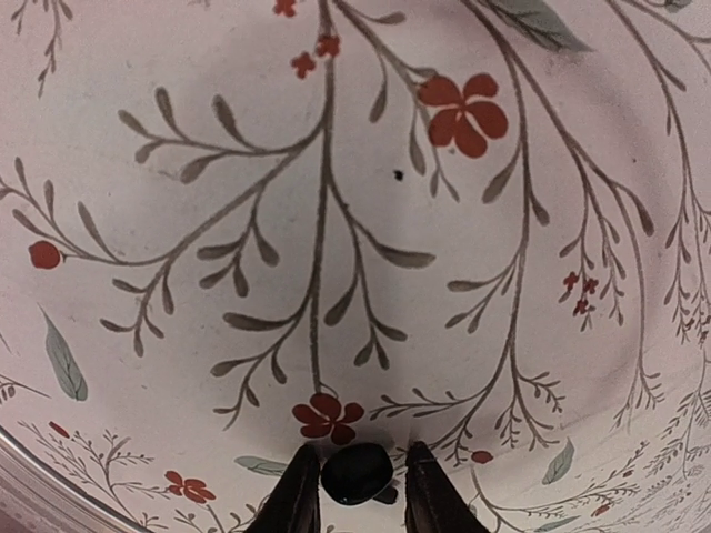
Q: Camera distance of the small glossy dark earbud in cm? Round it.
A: 9cm.
